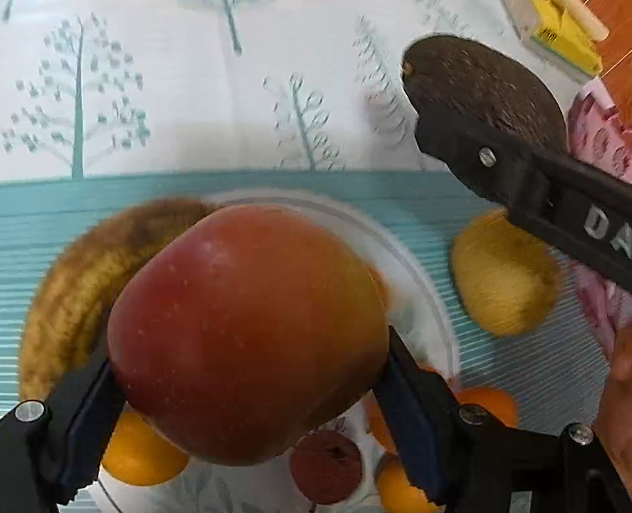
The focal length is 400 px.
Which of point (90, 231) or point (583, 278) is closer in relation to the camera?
point (90, 231)

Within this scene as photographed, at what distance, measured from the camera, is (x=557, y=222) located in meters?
0.08

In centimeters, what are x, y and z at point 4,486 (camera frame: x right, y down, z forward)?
(-4.9, 4.1, 4.4)

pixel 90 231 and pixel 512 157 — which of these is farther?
pixel 90 231

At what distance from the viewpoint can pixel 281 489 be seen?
0.545ft

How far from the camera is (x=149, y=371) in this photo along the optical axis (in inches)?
2.94

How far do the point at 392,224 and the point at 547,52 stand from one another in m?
0.38

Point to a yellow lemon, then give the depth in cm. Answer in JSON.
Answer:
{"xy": [504, 275], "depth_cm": 19.2}

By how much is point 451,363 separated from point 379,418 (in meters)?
0.06

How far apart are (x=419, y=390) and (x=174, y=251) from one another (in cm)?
6.2

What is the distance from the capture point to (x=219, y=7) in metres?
0.24

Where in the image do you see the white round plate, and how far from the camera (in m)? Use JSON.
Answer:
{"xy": [428, 292], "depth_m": 0.227}

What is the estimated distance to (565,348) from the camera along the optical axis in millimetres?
263

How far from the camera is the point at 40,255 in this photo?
155 mm

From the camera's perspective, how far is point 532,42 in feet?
1.27

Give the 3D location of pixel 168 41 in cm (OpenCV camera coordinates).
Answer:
(-8.9, -13.6, 21.7)

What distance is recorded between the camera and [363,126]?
0.25 m

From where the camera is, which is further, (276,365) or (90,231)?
(90,231)

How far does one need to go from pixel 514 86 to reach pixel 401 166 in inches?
4.65
